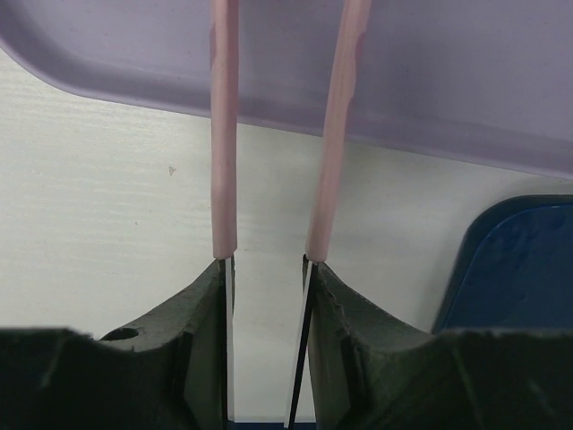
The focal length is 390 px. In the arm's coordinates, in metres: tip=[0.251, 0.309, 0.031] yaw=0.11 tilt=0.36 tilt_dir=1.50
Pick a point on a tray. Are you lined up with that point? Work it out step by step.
Tray: pixel (501, 82)
Where the gripper would land: (264, 227)
Error right in the picture ≈ 0.085 m
Error up in the picture ≈ 0.061 m
Picture right, in the arm's axes = (cos(yaw), sin(yaw)) = (cos(0.11), sin(0.11)) = (0.994, 0.110)
Picture up, in the arm's axes = (-sin(yaw), cos(yaw)) = (-0.110, 0.994)
Move = error right * picture right + error up * picture up = 0.085 * (0.994, 0.110) + 0.061 * (-0.110, 0.994) = (0.078, 0.070) m
New position = tip + move = (0.251, 0.309) + (0.078, 0.070) = (0.329, 0.379) m
Distance to move = sqrt(0.078^2 + 0.070^2) = 0.105 m
Lined up (within 0.02 m)? 0.105 >= 0.02, so no
